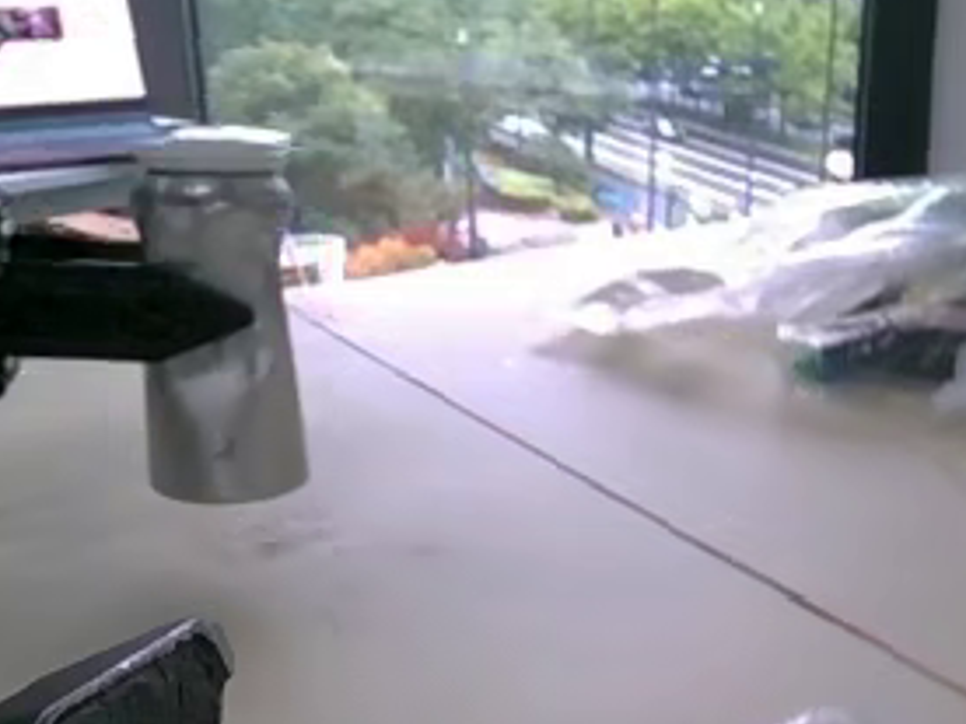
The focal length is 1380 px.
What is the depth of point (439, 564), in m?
0.461
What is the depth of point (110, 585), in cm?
45.3
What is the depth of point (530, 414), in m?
0.597
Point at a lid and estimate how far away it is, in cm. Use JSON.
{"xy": [194, 148], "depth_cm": 41.1}
